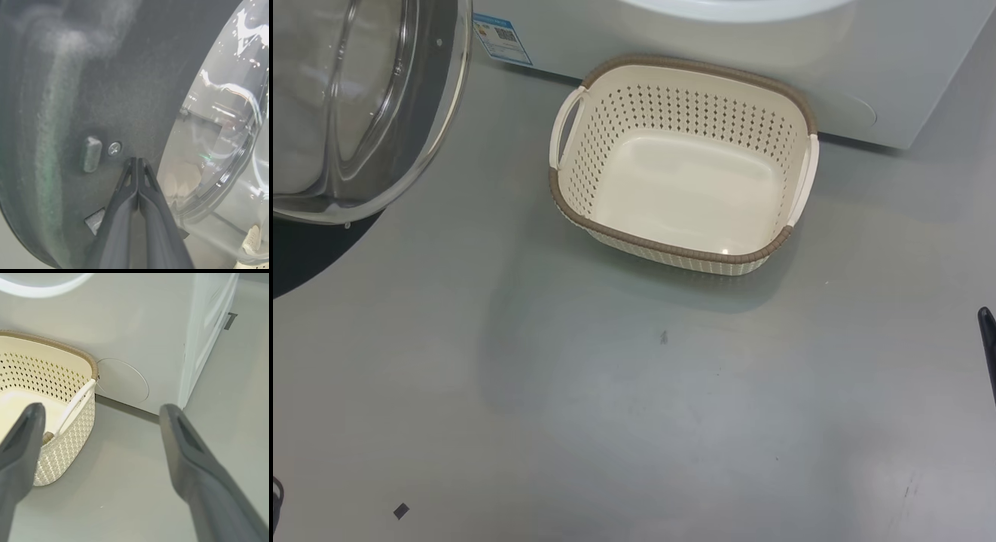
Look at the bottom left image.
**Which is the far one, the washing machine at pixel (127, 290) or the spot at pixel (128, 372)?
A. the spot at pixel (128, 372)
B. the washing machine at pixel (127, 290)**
A. the spot at pixel (128, 372)

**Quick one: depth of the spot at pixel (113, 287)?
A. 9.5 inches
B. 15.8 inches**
B. 15.8 inches

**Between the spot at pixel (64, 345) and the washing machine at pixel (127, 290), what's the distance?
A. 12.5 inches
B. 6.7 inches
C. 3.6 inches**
B. 6.7 inches

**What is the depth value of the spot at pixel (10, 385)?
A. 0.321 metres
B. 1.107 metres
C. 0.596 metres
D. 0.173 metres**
C. 0.596 metres

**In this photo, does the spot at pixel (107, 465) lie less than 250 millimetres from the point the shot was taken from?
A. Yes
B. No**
B. No

